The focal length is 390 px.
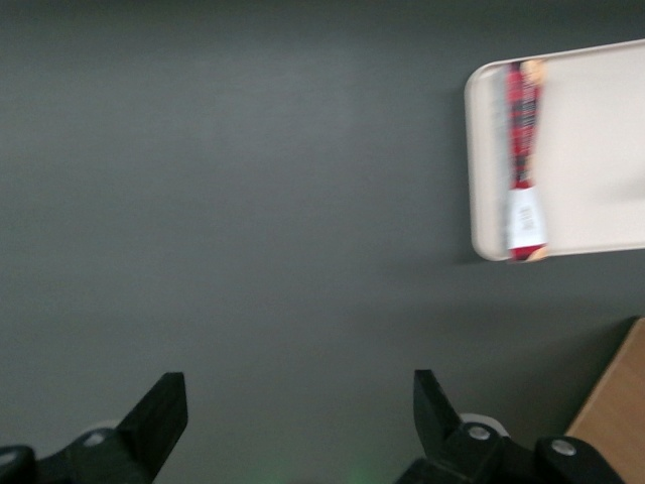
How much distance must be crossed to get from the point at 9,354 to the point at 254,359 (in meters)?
0.464

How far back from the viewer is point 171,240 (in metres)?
0.625

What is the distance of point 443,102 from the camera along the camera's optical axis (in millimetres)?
534

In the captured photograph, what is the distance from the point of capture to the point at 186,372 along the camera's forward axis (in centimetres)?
67.3

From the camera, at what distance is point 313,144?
56.7 centimetres

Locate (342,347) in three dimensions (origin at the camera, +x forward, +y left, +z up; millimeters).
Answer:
(626, -27, -160)

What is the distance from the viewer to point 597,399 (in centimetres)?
55.9

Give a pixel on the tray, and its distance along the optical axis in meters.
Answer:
[595, 151], 0.521 meters

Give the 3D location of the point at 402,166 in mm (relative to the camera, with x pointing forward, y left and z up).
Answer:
(558, -110, 115)

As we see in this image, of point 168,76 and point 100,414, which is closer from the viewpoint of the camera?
point 168,76

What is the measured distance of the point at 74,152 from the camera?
61.5cm

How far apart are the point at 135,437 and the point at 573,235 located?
0.596 metres

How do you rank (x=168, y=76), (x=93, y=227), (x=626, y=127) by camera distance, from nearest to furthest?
(x=626, y=127) → (x=168, y=76) → (x=93, y=227)

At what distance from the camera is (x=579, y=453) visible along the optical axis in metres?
0.091

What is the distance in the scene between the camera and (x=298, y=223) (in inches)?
23.37

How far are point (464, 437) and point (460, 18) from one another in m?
0.557

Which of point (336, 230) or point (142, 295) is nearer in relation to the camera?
point (336, 230)

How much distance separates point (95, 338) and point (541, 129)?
0.781 m
